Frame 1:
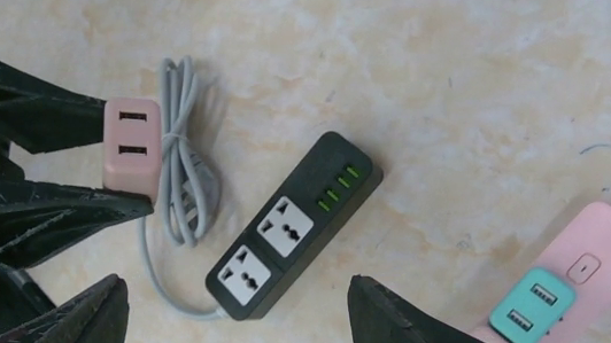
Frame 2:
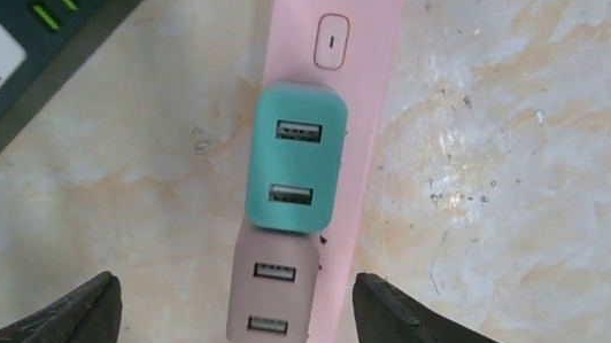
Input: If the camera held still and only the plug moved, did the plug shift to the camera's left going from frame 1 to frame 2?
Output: No
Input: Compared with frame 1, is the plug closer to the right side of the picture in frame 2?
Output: Yes
